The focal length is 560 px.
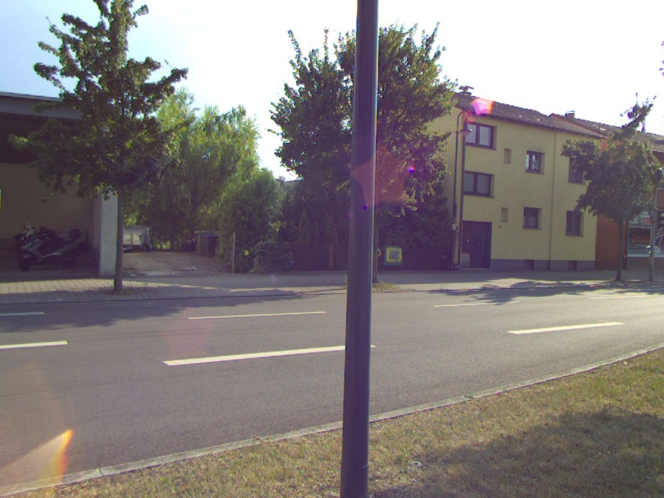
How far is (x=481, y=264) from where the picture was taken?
2687cm

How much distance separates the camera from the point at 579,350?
7684 mm

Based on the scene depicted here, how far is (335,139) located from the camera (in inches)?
656

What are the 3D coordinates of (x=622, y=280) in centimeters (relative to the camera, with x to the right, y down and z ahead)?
(1175, 123, 2294)

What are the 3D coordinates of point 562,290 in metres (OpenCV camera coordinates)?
(7.08, 1.22, 17.41)

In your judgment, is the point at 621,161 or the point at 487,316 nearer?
the point at 487,316

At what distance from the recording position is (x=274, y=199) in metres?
26.4

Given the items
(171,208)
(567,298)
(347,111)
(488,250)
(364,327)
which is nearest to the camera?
(347,111)

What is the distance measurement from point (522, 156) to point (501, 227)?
12.0 feet

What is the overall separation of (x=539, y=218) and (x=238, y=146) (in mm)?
15889

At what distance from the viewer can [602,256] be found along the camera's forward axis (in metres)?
34.2

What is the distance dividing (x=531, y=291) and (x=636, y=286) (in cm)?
577

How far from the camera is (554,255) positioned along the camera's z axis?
2968 cm

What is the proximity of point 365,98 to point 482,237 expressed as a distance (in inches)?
1001

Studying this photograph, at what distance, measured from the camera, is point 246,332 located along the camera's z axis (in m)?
8.39

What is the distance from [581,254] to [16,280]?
27575 millimetres

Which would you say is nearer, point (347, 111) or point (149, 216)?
point (347, 111)

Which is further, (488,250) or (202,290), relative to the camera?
(488,250)

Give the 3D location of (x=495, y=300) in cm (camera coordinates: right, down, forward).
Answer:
(406, 123, 1402)

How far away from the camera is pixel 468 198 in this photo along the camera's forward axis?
1027 inches

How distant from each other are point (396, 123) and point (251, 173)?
9.88 metres

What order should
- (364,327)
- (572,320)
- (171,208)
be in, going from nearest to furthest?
(364,327) < (572,320) < (171,208)

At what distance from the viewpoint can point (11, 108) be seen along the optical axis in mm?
15642
